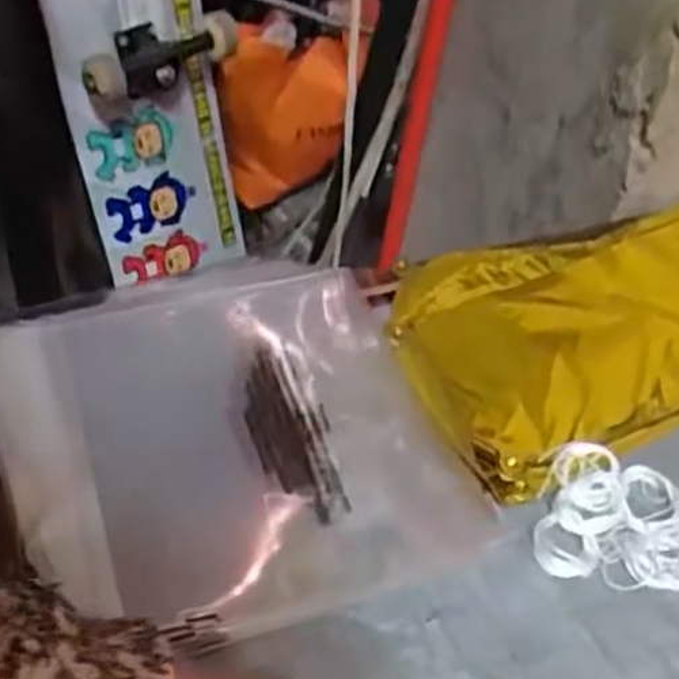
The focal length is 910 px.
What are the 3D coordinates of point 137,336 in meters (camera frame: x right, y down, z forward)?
(-0.116, -0.002, 0.514)

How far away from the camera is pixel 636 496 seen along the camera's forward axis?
49.1 centimetres

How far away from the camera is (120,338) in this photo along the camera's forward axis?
51.3cm

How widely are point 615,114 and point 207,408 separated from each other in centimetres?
36.8

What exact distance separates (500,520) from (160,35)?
82.3 cm

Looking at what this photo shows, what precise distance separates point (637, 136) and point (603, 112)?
0.099ft

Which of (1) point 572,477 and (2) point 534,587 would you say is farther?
(1) point 572,477

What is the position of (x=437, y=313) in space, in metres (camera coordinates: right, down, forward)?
(0.059, -0.015, 0.560)

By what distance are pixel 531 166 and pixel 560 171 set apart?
2.5 centimetres

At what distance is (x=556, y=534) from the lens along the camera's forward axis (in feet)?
1.524

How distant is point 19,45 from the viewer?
3.762 feet

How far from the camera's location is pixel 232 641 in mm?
396

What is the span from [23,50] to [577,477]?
95.2 cm

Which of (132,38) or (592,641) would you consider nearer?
(592,641)

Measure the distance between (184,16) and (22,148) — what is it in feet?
1.312

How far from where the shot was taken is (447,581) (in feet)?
1.437

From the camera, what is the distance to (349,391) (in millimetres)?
522

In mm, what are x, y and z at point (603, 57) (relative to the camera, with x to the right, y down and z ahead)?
(185, -197, 678)

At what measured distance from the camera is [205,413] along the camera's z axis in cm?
50.0

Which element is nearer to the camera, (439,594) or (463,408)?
(439,594)

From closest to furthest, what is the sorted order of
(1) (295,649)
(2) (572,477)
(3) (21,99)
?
(1) (295,649), (2) (572,477), (3) (21,99)

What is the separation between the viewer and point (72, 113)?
3.372 ft

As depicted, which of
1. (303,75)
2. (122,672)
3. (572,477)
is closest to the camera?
(122,672)
